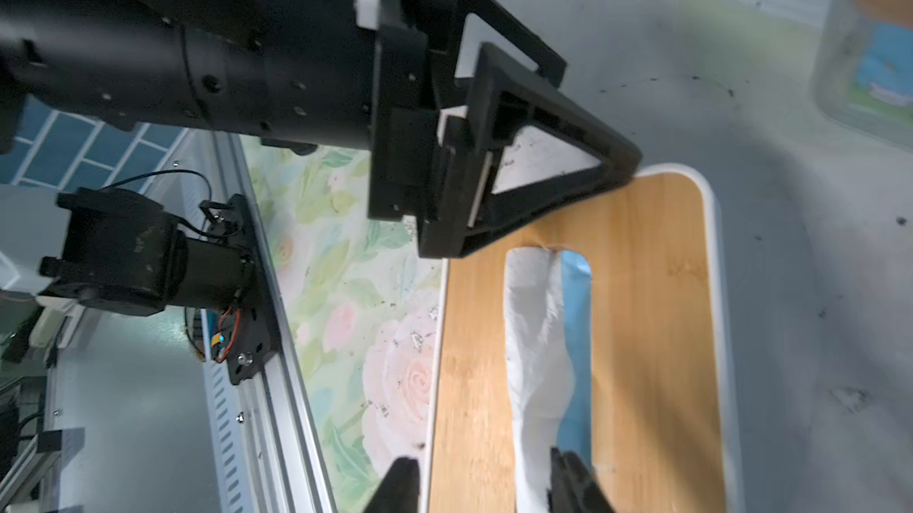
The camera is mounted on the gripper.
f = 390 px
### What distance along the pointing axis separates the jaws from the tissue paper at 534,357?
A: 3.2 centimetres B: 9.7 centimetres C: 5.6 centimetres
C

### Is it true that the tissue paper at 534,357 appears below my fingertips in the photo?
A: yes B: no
B

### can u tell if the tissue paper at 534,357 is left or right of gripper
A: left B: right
B

